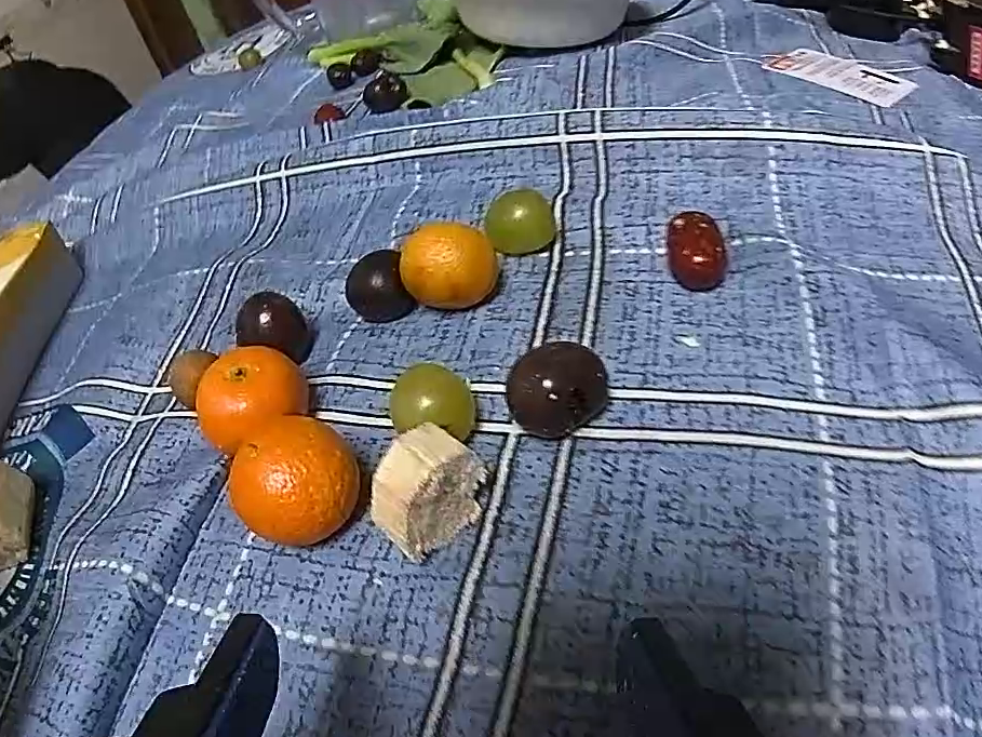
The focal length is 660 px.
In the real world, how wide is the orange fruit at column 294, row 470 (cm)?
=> Approx. 3.4 centimetres
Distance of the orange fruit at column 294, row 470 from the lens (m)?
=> Approx. 0.164 metres
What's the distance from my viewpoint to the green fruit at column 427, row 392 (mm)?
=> Approx. 180 millimetres
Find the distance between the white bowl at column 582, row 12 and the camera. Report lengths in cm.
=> Approx. 33.3 centimetres
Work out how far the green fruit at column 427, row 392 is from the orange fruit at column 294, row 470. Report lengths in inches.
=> Approx. 1.7 inches
